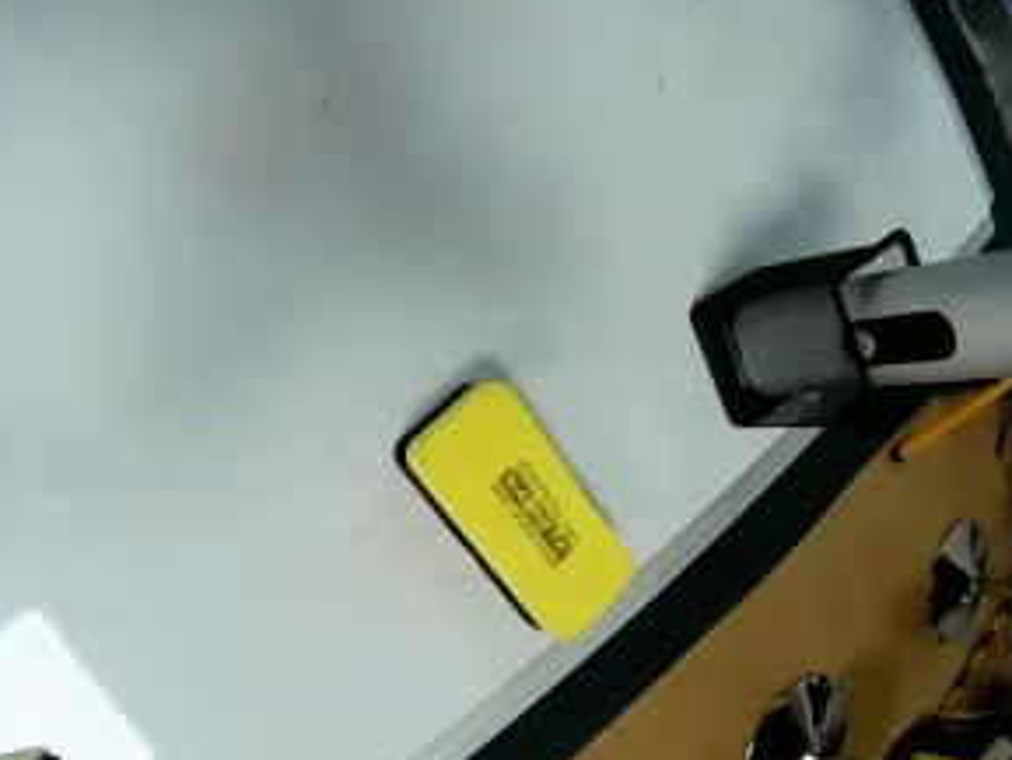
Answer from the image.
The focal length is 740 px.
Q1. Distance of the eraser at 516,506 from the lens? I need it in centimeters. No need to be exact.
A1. Somewhere near 29 centimeters.

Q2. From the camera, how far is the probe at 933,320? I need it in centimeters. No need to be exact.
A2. 24 centimeters.

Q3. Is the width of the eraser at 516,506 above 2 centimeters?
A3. yes

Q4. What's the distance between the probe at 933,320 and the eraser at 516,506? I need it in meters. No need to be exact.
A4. ~0.18 meters

